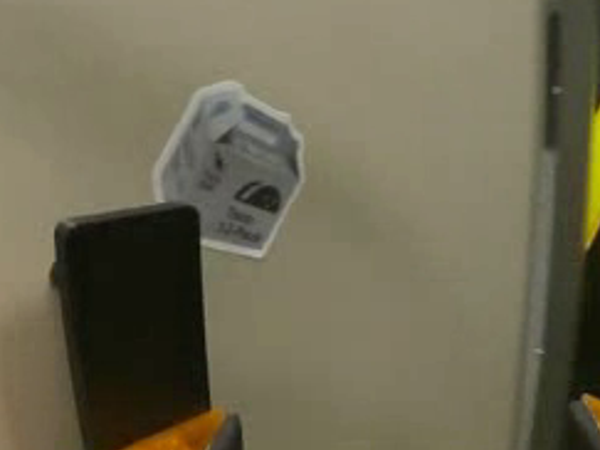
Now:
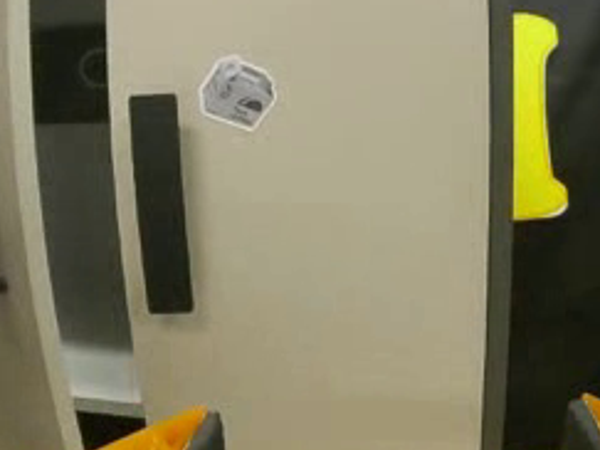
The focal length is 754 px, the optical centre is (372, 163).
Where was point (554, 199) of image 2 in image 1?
out of view
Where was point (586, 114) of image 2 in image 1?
out of view
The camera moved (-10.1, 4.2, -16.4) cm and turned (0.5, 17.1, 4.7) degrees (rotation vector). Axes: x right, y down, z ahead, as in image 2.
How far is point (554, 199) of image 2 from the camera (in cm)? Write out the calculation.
Same point in image 1: out of view, so can't triangulate
Depth by eye ≈ 103.9 cm
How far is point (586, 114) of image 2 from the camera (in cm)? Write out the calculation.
Same point in image 1: out of view, so can't triangulate
Depth by eye ≈ 101.8 cm
